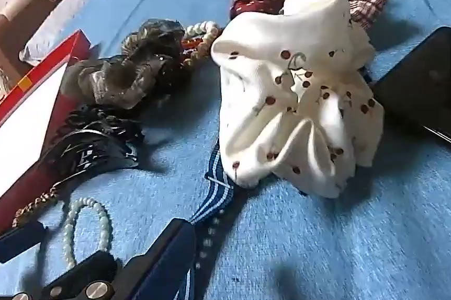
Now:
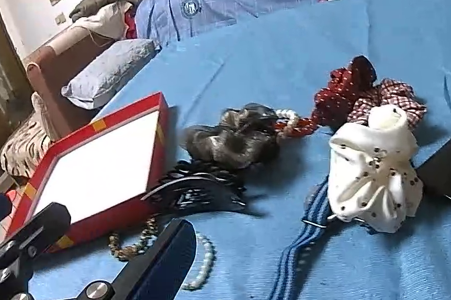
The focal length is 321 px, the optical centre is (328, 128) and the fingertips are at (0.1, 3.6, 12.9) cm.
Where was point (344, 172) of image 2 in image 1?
[239, 99]
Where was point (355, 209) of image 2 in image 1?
[255, 166]
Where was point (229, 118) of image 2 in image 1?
[130, 44]
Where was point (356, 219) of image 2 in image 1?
[276, 173]
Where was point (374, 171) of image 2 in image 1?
[289, 94]
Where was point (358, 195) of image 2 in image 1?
[260, 140]
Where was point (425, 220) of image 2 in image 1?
[391, 170]
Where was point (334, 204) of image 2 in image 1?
[224, 157]
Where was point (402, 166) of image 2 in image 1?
[344, 81]
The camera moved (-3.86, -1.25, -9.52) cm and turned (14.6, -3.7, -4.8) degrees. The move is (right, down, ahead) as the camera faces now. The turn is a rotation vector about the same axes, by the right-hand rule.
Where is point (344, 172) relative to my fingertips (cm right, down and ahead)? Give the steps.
Match in image 1: (239, 99)
Lens distortion: small
Without the rotation = (239, 99) rotated by (-14.6, 3.7, 4.8) degrees = (260, 175)
Parallax in x = 260 − 344 = -84 px
Pixels from centre = 260 − 328 = -68 px
Depth = (focal length × move right − pixels from centre × move ahead) / parallax = (321 × (-3.86) − (-68) × (-9.52)) / (-84) = (-1239.06 − 647.36) / (-84) = -1886.42 / (-84) = 22.5 cm
Right of the camera = (x − centre x) × depth / focal length = (344 − 328) × 22.5 / 321 = 1.1 cm
Down from the camera = (y − centre y) × depth / focal length = (172 − 128) × 22.5 / 321 = 3.1 cm
Offset = (right, down, depth) − fingertips = (1.1, 3.1, 22.5) − (0.1, 3.6, 12.9) = (1.0, -0.5, 9.6) cm
Is that point where the fingertips would close? no
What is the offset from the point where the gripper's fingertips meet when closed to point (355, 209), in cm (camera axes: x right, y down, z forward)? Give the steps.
Match in image 1: (255, 166)
Lens distortion: small
Without the rotation = (255, 166) rotated by (-14.6, 3.7, 4.8) degrees = (266, 246)
Parallax in x = 266 − 355 = -89 px
Pixels from centre = 266 − 328 = -62 px
Depth = (focal length × move right − pixels from centre × move ahead) / parallax = (321 × (-3.86) − (-62) × (-9.52)) / (-89) = (-1239.06 − 590.24) / (-89) = -1829.3 / (-89) = 20.6 cm
Right of the camera ≈ 1.8 cm
Down from the camera ≈ 5.4 cm
Offset = (right, down, depth) − fingertips = (1.8, 5.4, 20.6) − (0.1, 3.6, 12.9) = (1.7, 1.8, 7.7) cm
Is that point where the fingertips would close? no
